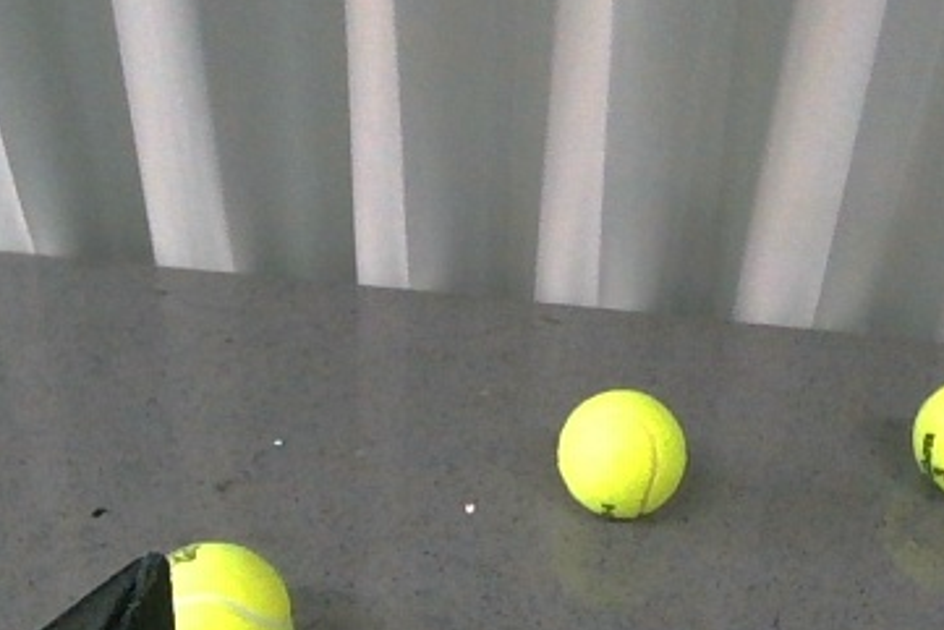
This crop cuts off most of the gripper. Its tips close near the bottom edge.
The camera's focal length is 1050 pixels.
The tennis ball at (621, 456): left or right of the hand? right
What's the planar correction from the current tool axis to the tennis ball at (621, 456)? right 5.5cm; down 22.6cm
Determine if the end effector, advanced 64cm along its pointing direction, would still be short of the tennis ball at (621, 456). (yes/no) no
